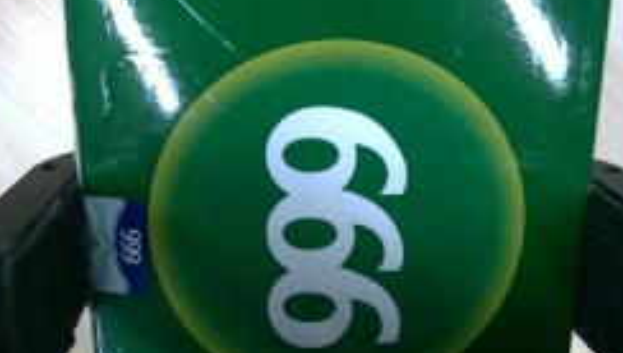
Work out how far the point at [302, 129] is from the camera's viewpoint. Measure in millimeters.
Roughly 75 millimeters from the viewpoint.
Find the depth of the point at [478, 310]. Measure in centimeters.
Close to 8.3 centimeters.
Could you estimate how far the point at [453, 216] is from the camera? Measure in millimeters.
About 79 millimeters.
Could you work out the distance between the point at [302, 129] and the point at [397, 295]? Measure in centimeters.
It comes to 2.8 centimeters.
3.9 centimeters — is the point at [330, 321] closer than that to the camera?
No
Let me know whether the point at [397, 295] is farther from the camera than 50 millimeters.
Yes
